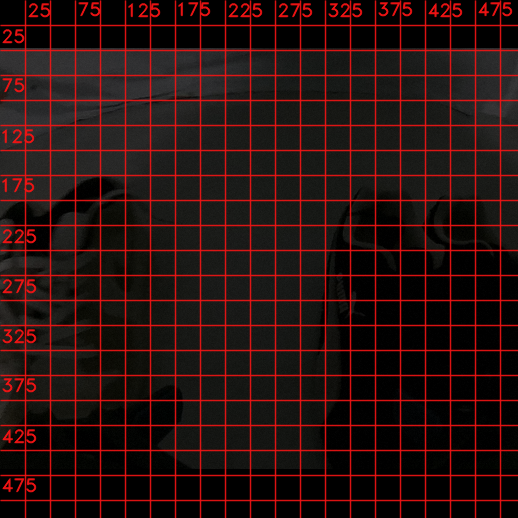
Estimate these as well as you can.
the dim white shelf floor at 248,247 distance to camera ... 0.314 meters
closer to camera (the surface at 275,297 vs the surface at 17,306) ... the surface at 17,306
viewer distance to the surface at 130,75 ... 0.542 meters
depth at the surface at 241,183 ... 0.383 meters
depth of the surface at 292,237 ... 0.319 meters
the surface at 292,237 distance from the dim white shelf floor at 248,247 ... 0.044 meters
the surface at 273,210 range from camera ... 0.347 meters
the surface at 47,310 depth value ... 0.191 meters
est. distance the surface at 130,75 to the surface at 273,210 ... 0.458 meters
